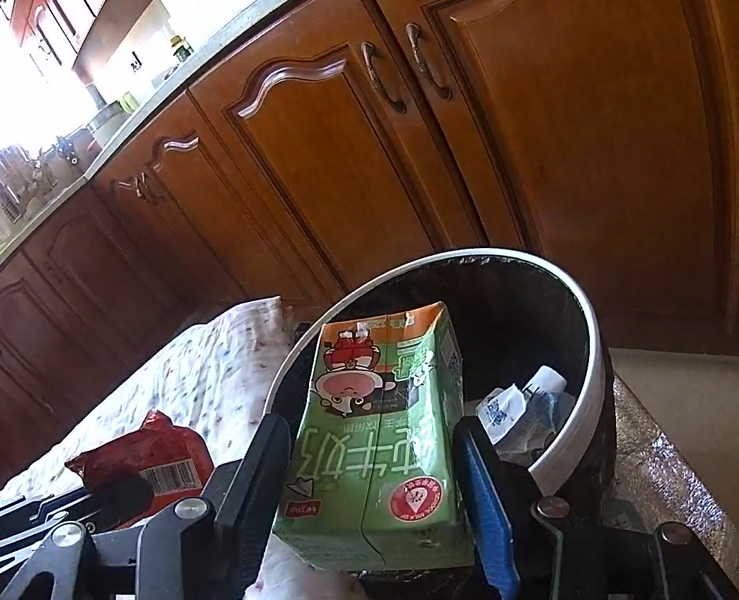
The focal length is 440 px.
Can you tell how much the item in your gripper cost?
No, I can't tell its price.
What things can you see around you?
I can see a green carton, a dark bin with some trash in it, a red package, a white patterned cloth, wooden cabinets and a countertop.
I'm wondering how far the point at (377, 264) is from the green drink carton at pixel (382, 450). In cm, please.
roughly 76.5 cm
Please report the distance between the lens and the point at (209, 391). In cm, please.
roughly 36.6 cm
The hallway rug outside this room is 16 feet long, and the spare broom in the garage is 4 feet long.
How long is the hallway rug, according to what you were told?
16 feet
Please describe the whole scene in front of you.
I'm in a kitchen with brown wooden cabinets, and my gripper is at a green carton with a cartoon cow on it, above a dark bin with a pale rim. To the left, a red package is by another gripper, over a white patterned cloth. Bright light comes in at the upper left, where various items sit on the counter.
